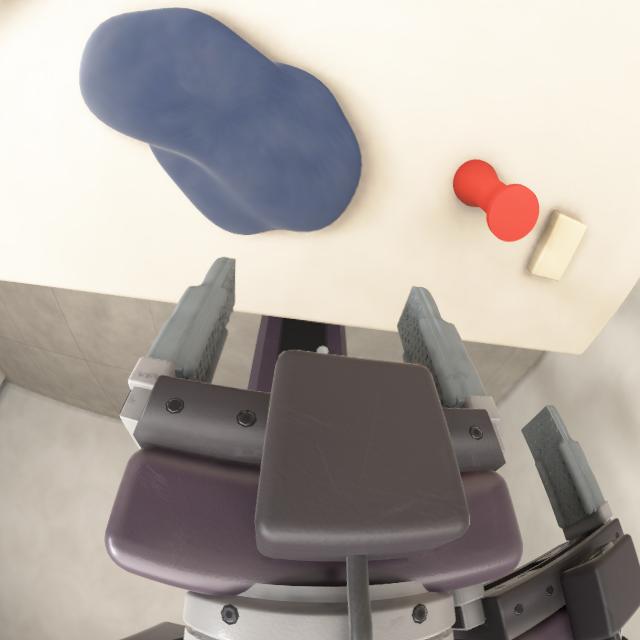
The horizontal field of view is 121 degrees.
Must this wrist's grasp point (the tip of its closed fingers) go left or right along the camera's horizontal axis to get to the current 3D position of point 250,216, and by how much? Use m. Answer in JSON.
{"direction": "left", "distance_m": 0.069}

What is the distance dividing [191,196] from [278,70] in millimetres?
152

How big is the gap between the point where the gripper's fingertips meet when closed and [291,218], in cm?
14.4

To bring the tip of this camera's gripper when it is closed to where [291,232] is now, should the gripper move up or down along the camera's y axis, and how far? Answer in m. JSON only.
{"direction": "up", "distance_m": 0.078}

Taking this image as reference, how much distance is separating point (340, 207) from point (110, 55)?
272mm

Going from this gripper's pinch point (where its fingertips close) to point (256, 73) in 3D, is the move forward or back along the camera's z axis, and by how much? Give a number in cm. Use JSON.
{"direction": "forward", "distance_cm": 2.3}

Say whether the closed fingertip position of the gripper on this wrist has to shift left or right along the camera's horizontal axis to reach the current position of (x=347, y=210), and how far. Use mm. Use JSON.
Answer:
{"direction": "right", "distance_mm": 27}

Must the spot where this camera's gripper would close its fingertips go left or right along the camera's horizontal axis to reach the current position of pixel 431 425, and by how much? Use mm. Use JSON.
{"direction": "right", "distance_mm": 18}

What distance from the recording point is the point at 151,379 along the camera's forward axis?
3.08 inches

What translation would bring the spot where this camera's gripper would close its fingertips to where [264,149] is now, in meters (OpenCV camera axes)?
(-0.048, -0.130, 0.067)

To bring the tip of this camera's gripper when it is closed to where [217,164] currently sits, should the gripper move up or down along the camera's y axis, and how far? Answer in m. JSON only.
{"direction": "up", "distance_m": 0.125}

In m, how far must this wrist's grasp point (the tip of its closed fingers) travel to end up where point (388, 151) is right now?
0.182

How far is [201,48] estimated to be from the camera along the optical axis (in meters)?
0.161

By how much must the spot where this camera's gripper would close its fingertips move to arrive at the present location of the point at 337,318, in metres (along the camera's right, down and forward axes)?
(0.022, 0.012, 0.235)

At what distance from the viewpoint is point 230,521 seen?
0.152ft

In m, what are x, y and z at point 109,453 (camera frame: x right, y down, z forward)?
(-1.831, 1.161, 2.019)

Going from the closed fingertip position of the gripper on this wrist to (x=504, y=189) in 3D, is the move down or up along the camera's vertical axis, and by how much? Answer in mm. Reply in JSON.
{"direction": "up", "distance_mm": 88}

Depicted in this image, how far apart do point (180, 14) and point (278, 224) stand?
8.85 inches

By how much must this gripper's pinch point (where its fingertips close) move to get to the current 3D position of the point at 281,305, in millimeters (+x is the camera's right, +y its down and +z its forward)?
(-49, -4, 221)

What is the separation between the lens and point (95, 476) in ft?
5.999
